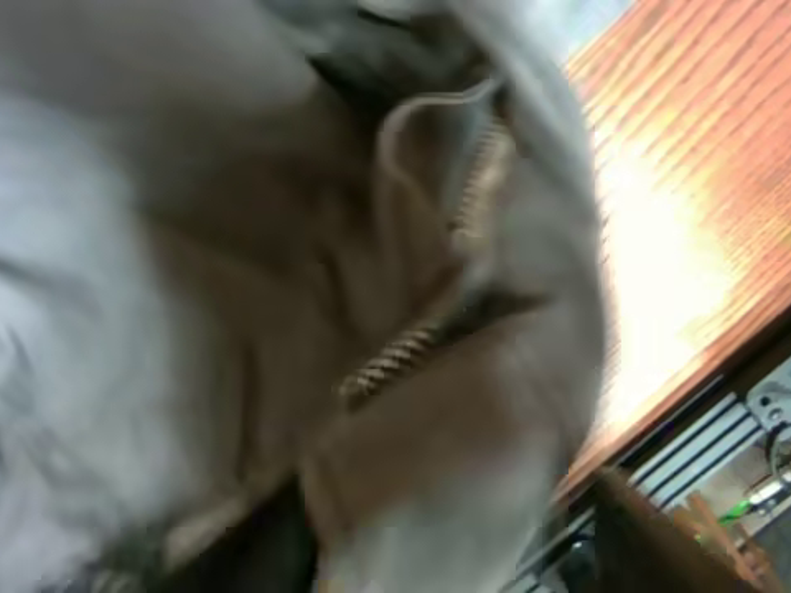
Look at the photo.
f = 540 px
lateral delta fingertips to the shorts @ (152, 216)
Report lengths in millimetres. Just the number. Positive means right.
-114

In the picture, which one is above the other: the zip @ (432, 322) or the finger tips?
The zip @ (432, 322).

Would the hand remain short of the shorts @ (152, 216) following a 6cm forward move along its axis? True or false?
True.

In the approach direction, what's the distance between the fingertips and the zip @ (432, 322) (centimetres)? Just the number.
13.3

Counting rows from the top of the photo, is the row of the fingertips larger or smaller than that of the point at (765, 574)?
Smaller.

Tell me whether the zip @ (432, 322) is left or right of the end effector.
left

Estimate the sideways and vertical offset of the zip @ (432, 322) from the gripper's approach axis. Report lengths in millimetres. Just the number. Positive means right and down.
(-14, 39)

